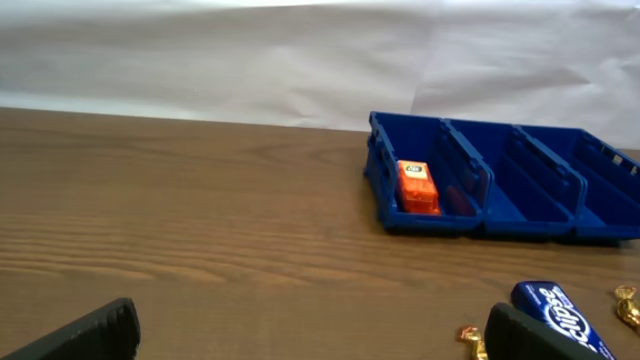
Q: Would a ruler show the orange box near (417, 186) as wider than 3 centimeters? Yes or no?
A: Yes
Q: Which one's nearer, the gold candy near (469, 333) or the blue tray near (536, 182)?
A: The gold candy.
